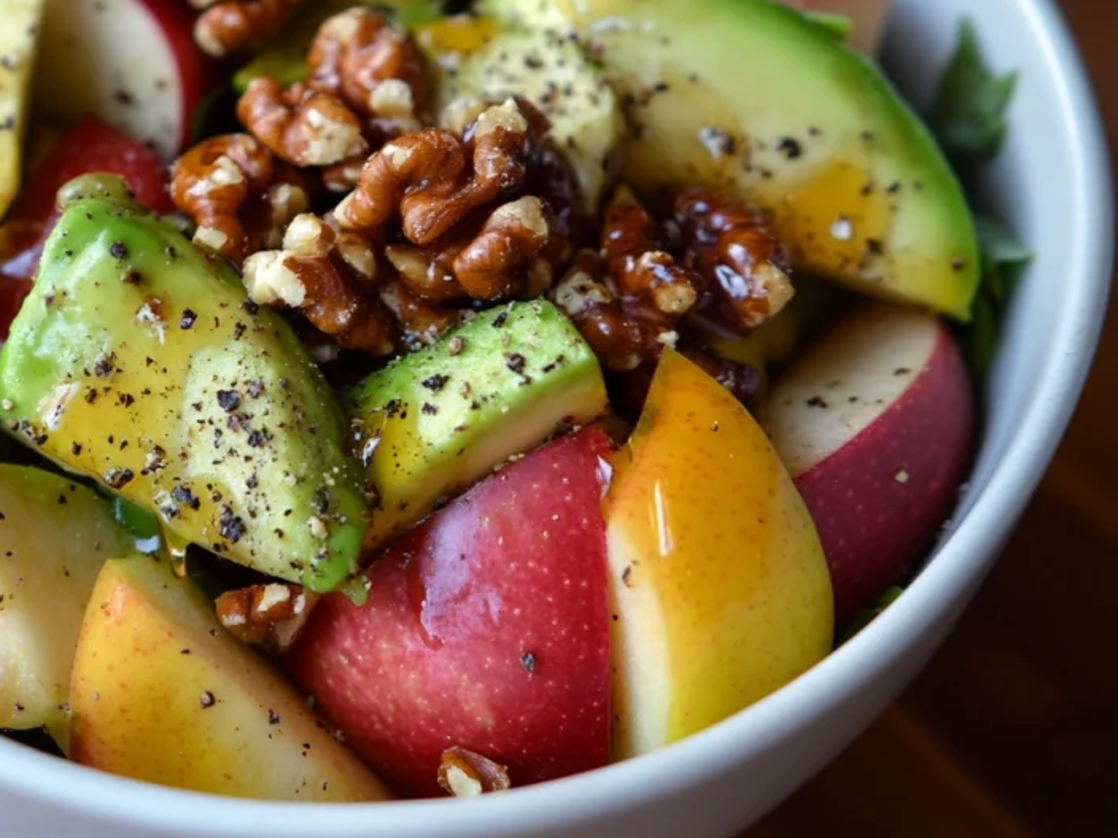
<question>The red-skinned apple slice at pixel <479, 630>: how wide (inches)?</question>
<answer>1.8 inches wide.</answer>
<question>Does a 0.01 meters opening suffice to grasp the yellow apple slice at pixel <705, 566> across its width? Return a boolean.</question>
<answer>False</answer>
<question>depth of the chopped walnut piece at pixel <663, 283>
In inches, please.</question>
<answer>Looks like 11.5 inches.</answer>
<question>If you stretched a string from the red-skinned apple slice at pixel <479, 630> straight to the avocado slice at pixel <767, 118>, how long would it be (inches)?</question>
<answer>Roughly 3.1 inches.</answer>
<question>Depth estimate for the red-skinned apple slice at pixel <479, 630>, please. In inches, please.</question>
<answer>It's about 11.0 inches away.</answer>
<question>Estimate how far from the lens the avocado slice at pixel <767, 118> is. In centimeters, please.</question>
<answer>Somewhere near 30.9 centimeters.</answer>
